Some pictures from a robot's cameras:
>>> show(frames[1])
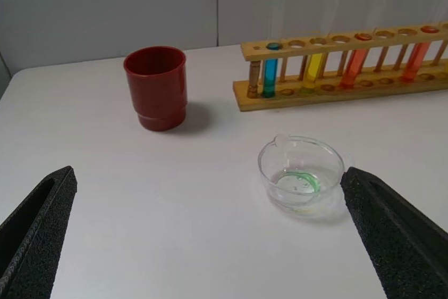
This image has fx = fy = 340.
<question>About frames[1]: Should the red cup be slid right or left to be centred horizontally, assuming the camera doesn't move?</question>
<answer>Right</answer>
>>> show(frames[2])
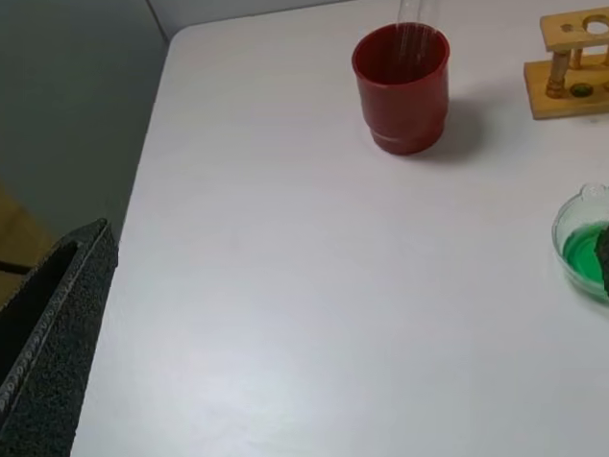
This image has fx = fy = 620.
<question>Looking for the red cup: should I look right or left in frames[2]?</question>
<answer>Right</answer>
